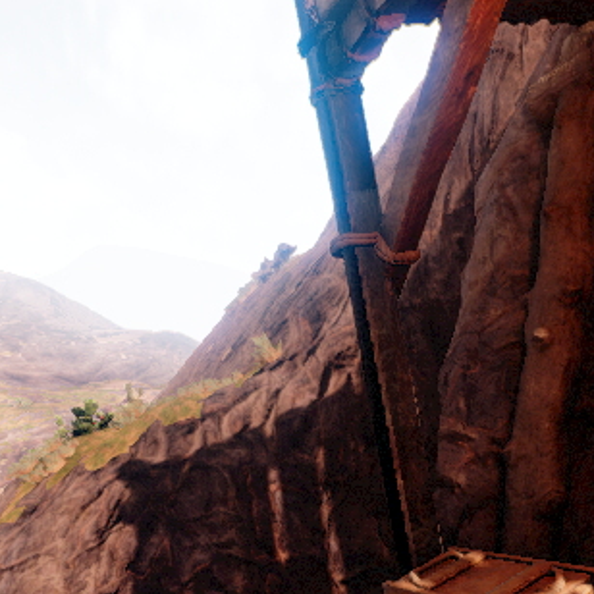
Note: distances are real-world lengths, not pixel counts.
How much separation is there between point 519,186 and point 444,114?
8.02ft

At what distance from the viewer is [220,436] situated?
6255mm

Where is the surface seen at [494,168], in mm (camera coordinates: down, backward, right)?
(-1070, -5835, 1754)

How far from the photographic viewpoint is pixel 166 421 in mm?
6526

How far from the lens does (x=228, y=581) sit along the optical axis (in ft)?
16.2

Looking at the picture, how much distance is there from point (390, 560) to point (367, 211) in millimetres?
3079

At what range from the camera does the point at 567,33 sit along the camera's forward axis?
5.48 m

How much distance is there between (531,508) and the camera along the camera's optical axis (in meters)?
4.05

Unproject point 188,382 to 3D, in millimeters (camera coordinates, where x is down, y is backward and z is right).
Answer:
(1709, -11647, -2086)

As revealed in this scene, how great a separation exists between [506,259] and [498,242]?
224 millimetres

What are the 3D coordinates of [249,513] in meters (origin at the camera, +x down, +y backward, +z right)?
(2.05, -5.49, -0.44)

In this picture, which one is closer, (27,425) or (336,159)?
(336,159)

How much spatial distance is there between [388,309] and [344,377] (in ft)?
9.23

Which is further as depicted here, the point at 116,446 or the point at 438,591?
the point at 116,446

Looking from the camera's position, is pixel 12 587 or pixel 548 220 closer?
pixel 548 220

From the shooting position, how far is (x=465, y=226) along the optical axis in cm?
707

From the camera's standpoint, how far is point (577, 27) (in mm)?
5368

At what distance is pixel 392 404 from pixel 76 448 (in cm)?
438

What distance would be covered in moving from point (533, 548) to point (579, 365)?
1.32 meters

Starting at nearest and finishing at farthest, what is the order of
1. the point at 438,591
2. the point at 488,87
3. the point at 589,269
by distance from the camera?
the point at 438,591 → the point at 589,269 → the point at 488,87

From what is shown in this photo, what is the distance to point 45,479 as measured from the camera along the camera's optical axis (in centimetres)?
647

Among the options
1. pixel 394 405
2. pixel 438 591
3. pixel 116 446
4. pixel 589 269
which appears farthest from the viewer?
pixel 116 446

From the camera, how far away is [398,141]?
1209 cm
